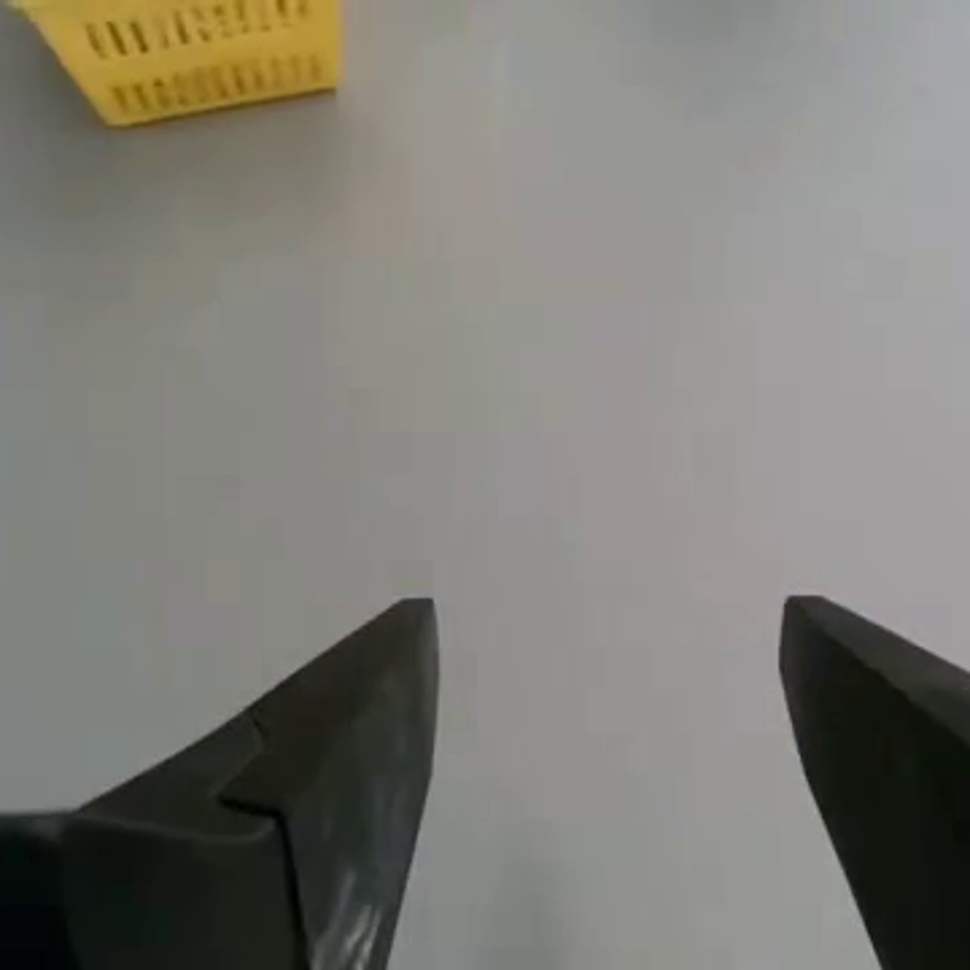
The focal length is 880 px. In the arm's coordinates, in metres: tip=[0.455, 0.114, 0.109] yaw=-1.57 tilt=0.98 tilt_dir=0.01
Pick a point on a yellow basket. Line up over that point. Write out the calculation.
Yellow basket: pixel (187, 55)
Going straight down, the gripper lands at: (584, 847)
Error right in the image ≈ -0.133 m
Error up in the image ≈ 0.251 m
Image right, in the arm's axes = (cos(yaw), sin(yaw)) = (cos(-1.57), sin(-1.57)) = (0.001, -1.000)
Image up, in the arm's axes = (-sin(yaw), cos(yaw)) = (1.000, 0.001)
Move = error right · image right + error up · image up = -0.133 · (0.001, -1.000) + 0.251 · (1.000, 0.001) = (0.251, 0.133) m
Goal = tip + move = (0.455, 0.114) + (0.251, 0.133) = (0.706, 0.247) m
Distance to move = √(0.251² + 0.133²) = 0.284 m
Already lined up (within 0.02 m)? 0.284 ≥ 0.02, so no
